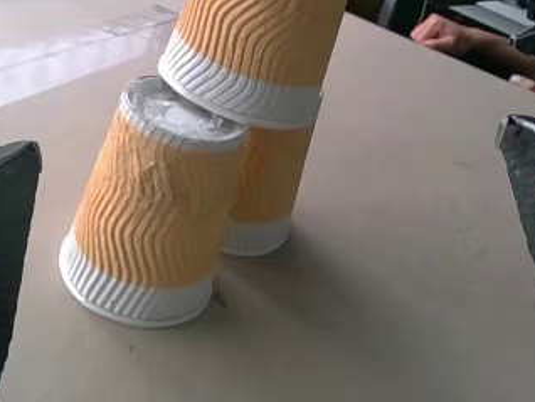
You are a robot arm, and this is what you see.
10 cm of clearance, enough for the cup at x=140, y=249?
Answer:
Yes
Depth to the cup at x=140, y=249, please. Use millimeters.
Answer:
253
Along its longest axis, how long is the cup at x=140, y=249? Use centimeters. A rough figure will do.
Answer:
9
